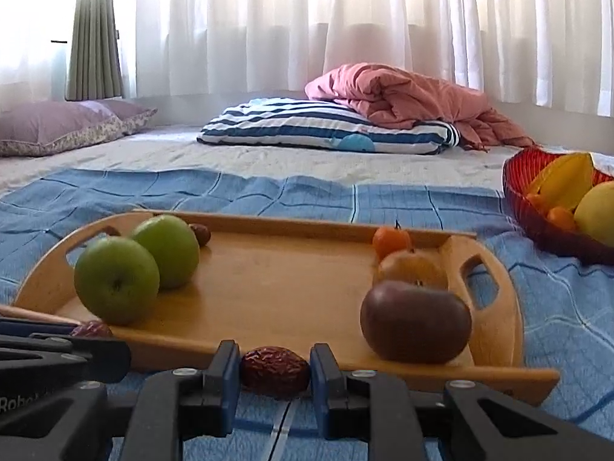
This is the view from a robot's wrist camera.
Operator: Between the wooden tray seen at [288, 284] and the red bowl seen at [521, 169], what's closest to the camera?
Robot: wooden tray
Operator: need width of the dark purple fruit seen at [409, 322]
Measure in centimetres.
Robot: 4.2
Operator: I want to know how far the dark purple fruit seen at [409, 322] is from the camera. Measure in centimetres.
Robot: 22.8
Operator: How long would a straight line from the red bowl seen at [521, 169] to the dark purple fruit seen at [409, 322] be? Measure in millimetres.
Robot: 427
